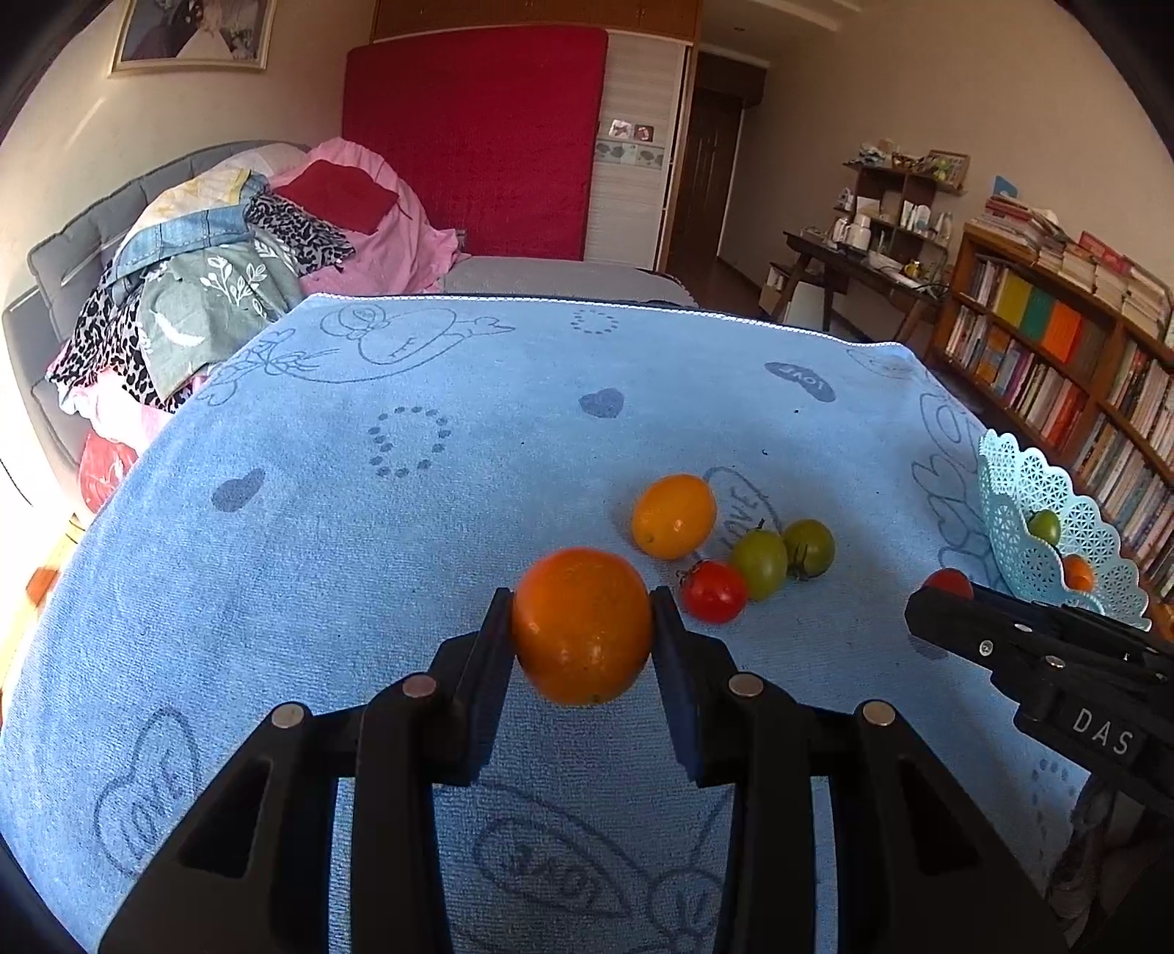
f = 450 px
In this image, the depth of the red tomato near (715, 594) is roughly 17 cm.
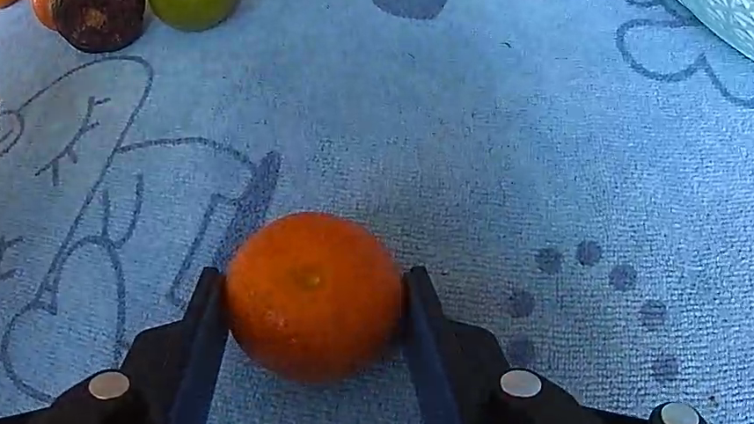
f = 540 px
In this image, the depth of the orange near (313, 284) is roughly 11 cm.
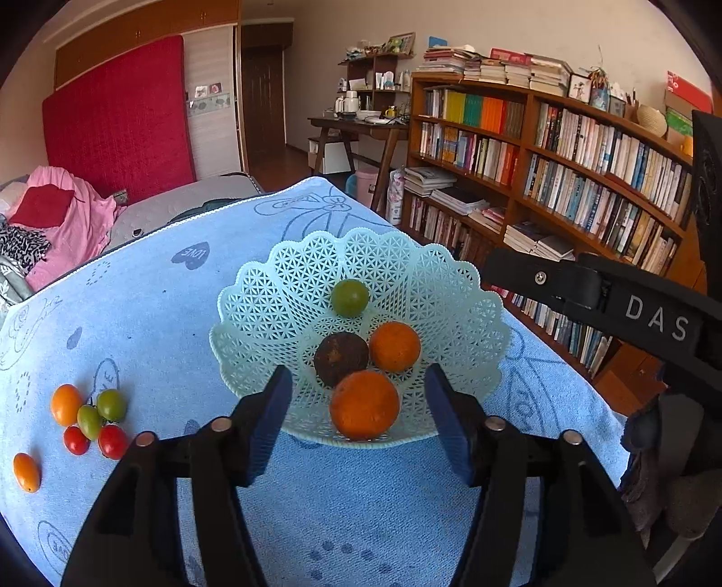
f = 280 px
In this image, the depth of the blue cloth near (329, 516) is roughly 13 cm.
